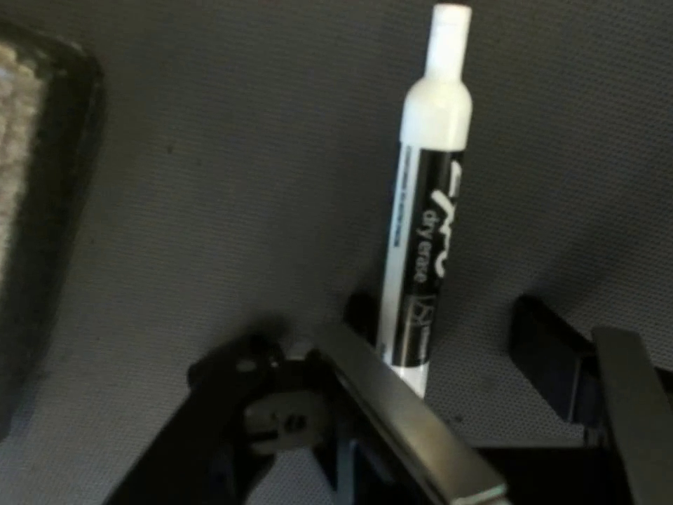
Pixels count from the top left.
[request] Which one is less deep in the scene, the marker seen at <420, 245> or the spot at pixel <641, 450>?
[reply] spot at pixel <641, 450>
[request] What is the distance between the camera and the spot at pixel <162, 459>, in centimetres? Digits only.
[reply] 8.6
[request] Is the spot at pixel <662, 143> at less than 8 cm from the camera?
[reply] No
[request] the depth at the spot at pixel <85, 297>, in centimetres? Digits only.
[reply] 16.3
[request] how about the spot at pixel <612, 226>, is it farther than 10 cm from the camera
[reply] Yes
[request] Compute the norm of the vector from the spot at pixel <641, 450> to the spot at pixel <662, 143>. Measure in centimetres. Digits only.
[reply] 9.3
